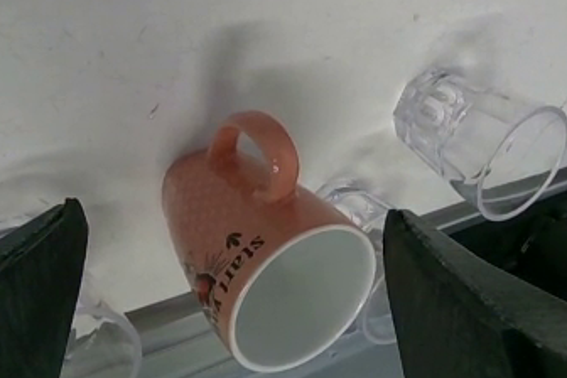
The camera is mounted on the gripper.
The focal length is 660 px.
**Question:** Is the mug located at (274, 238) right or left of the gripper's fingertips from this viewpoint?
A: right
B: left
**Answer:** A

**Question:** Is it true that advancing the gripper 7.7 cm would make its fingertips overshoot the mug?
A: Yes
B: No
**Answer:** A

